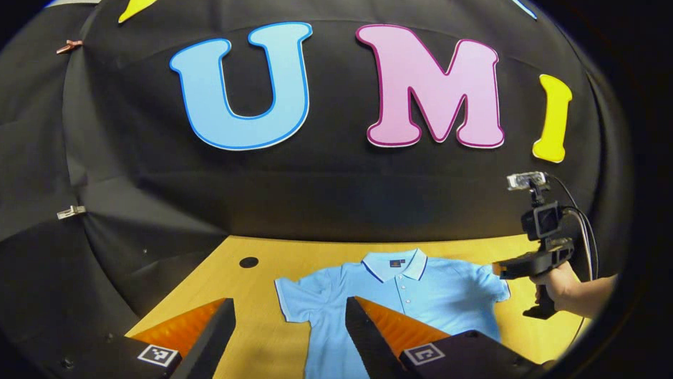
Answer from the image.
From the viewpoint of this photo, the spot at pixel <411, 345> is 8 centimetres away.
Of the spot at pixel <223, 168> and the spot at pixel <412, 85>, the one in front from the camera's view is the spot at pixel <412, 85>.
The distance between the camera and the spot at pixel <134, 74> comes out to 35 centimetres.
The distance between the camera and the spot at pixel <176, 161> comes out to 48 centimetres.
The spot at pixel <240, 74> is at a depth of 38 centimetres.
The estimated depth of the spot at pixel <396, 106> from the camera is 42 centimetres.
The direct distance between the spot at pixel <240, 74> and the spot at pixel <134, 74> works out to 34 centimetres.
